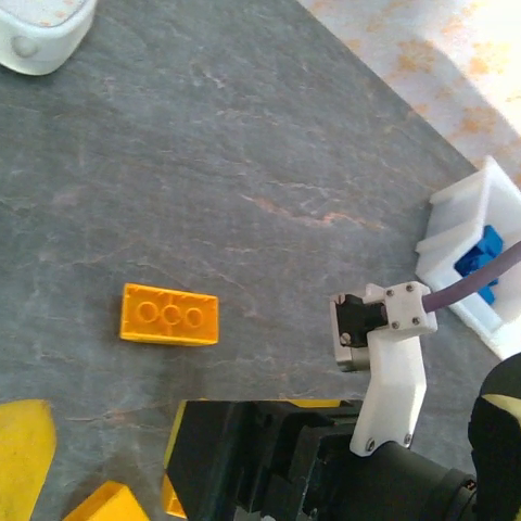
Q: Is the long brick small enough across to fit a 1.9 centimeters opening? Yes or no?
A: no
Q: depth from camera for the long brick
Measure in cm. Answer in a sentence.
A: From the lens, the long brick is about 27.5 centimeters away.
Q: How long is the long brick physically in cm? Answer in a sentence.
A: The estimated length of the long brick is 6.6 centimeters.
